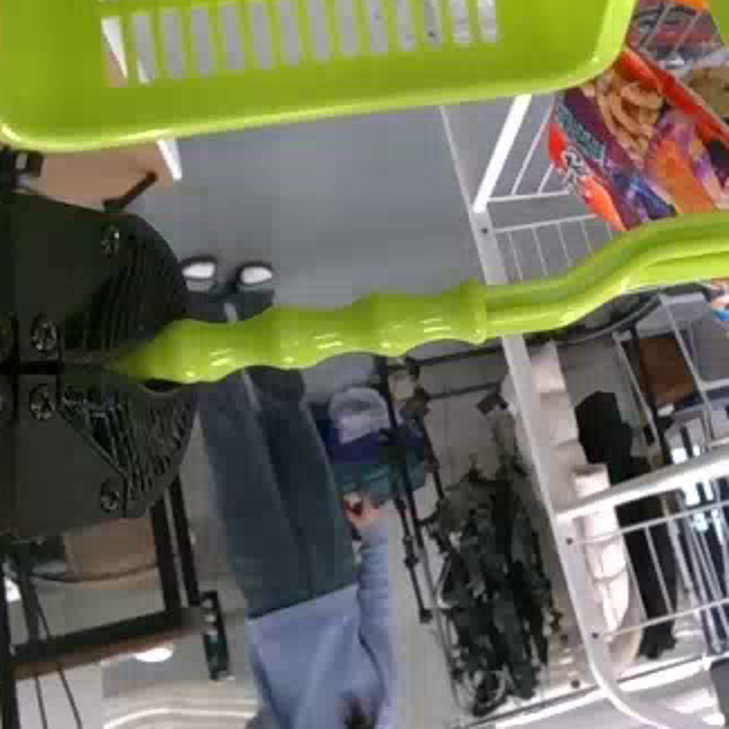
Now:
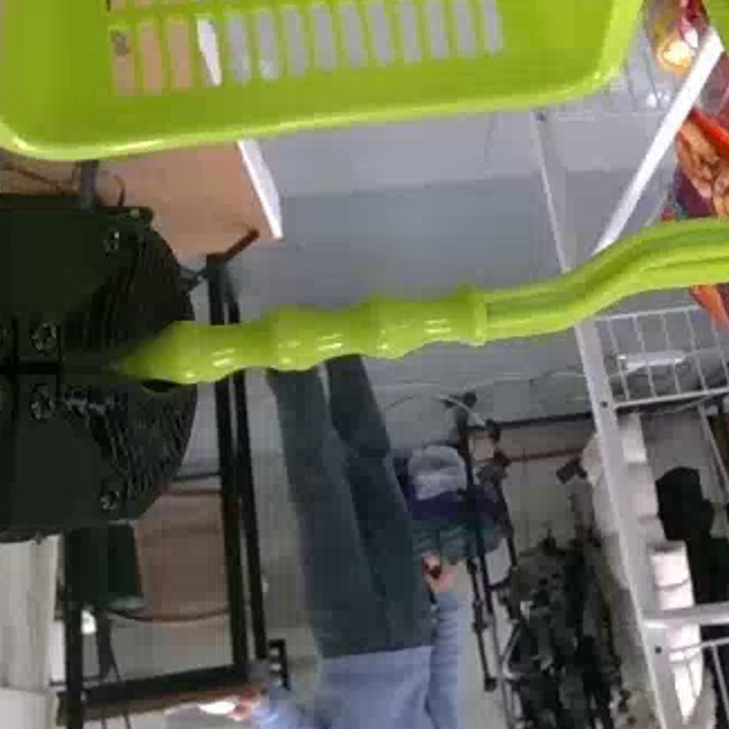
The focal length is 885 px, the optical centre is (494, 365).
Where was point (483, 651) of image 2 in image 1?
[416, 585]
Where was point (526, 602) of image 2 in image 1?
[455, 534]
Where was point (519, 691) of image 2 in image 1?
[454, 620]
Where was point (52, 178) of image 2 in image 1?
out of view
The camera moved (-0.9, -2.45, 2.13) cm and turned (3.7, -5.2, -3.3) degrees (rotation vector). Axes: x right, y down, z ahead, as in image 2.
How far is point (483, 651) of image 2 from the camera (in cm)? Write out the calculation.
Same point in image 1: (416, 585)
Lens distortion: small
Without the rotation = (416, 585) rotated by (-3.7, 5.2, 3.3) degrees = (481, 643)
Parallax in y = 643 - 651 = -8 px, too small to triangulate
Estimated depth ≈ 307.8 cm
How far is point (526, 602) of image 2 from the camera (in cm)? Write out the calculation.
Same point in image 1: (455, 534)
Lens distortion: small
Without the rotation = (455, 534) rotated by (-3.7, 5.2, 3.3) degrees = (524, 594)
Parallax in y = 594 - 602 = -8 px, too small to triangulate
Estimated depth ≈ 286.6 cm
